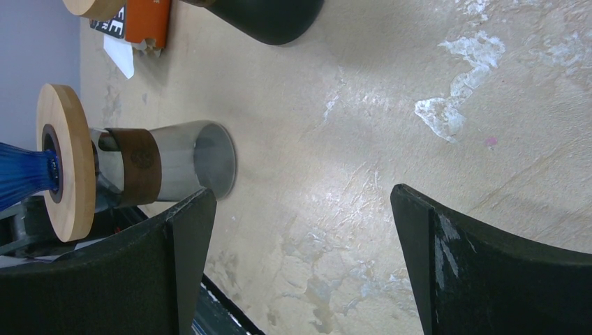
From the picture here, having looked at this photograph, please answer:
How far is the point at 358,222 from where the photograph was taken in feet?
0.73

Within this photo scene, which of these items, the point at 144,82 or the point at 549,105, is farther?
the point at 144,82

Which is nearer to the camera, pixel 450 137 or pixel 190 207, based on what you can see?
pixel 190 207

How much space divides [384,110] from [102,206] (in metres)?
0.23

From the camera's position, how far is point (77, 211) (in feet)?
0.65

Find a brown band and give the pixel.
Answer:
(142, 167)

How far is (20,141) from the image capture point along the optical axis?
0.63 meters

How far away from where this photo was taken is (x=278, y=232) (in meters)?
0.28

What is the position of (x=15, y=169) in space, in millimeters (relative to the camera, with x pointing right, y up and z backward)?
(-188, 1, -196)

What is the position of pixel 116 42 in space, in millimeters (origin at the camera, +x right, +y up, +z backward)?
(-241, 167, -389)

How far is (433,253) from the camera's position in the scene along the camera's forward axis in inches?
3.93

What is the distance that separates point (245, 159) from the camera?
301mm

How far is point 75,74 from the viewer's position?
65.2 cm

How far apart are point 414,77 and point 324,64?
72mm

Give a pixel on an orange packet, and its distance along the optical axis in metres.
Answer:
[143,21], 0.349 metres

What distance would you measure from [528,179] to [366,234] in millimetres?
104

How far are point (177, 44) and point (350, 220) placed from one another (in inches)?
11.93

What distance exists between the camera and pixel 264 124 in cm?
27.8

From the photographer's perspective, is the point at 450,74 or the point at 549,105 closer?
the point at 549,105
